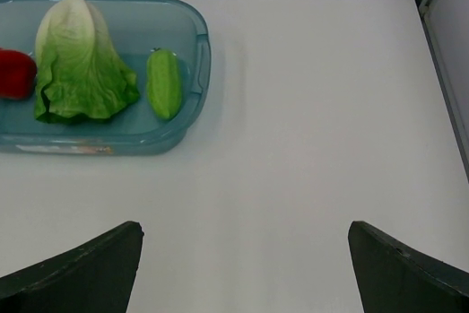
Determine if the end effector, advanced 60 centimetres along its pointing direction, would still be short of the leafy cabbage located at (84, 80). nope
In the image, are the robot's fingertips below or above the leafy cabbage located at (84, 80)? In the image, the robot's fingertips are below the leafy cabbage located at (84, 80).
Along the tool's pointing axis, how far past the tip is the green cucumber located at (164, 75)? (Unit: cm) 35.1 centimetres ahead.
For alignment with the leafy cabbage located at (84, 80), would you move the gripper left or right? Going by the photo, left.
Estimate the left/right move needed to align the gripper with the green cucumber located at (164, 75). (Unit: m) From here, 0.120 metres to the left.
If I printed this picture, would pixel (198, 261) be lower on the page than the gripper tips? Yep.
